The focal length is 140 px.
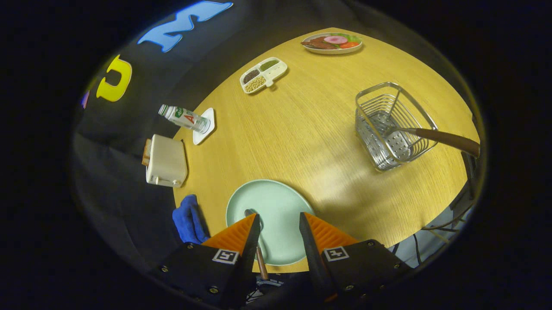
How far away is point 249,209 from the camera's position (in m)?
0.261

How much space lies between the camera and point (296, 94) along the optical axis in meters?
0.276

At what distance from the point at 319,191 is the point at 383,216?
11.7 centimetres

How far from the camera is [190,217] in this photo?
31.4cm

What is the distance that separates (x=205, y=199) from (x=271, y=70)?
1.526ft

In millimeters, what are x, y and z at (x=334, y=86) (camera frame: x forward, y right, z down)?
(237, 114, -176)

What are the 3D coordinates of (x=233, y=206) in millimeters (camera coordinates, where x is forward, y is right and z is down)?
(268, -92, 108)

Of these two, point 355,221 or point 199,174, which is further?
point 199,174

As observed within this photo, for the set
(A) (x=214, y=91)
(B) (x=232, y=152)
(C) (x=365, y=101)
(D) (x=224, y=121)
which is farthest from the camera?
(A) (x=214, y=91)

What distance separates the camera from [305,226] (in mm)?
114

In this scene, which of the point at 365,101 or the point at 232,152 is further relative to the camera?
the point at 232,152

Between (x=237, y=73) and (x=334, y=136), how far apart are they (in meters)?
0.475

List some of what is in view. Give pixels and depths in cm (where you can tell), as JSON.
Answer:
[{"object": "bottle", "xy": [185, 117], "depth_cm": 32.4}, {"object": "plate", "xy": [280, 206], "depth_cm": 23.0}, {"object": "tabletop", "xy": [310, 129], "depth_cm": 24.4}, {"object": "fork", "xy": [431, 137]}, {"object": "spoon", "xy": [262, 265], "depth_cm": 19.2}, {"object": "holder", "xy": [390, 127], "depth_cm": 17.0}]

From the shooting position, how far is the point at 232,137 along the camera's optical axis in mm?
340

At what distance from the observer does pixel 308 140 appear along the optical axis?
9.53 inches

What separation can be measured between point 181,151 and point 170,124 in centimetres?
22.9

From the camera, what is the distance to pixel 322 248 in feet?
0.254

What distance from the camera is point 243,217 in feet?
0.864
